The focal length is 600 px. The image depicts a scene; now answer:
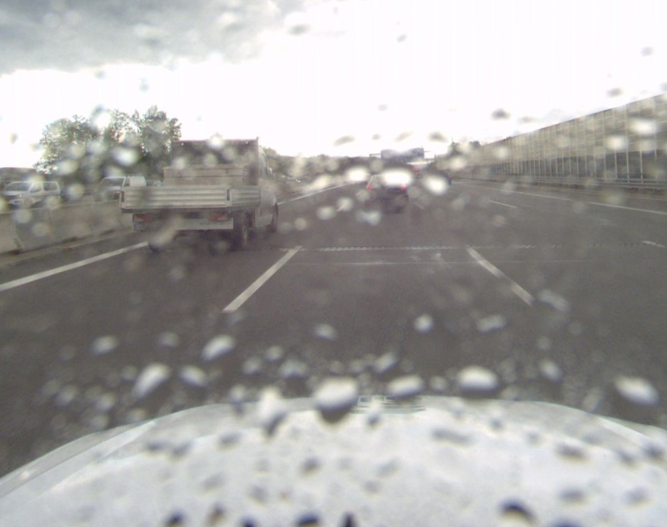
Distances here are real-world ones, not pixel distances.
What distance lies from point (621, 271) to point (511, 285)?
76.3 inches

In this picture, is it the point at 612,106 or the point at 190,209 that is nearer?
the point at 190,209

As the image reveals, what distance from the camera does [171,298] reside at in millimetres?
7816

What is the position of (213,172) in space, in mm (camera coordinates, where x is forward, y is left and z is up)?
(11355, 2244, 1720)

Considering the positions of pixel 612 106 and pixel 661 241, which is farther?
pixel 612 106

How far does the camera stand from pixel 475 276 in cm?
857

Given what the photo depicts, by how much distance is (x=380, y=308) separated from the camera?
690 cm

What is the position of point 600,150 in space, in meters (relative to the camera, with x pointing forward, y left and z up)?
(41.88, -19.43, 8.09)

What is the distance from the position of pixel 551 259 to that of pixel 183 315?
6.35 metres

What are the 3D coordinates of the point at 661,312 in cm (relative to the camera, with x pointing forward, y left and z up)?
(622, -341, -48)

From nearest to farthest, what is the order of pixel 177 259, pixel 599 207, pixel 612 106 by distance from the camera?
pixel 177 259, pixel 599 207, pixel 612 106

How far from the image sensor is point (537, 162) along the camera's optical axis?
198 ft

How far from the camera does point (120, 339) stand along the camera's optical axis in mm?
6032

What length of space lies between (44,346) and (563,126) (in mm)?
51174

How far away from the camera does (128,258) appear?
11.1 meters

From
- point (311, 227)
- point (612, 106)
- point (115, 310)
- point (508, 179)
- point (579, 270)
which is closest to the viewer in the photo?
point (115, 310)

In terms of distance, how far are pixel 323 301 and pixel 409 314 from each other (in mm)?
1155

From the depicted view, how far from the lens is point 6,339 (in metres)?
6.09

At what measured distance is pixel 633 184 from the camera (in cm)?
3345

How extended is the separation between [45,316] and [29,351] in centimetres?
147

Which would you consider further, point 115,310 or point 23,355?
point 115,310

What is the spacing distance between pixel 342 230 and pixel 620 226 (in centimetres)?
706

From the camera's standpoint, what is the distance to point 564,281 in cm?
810
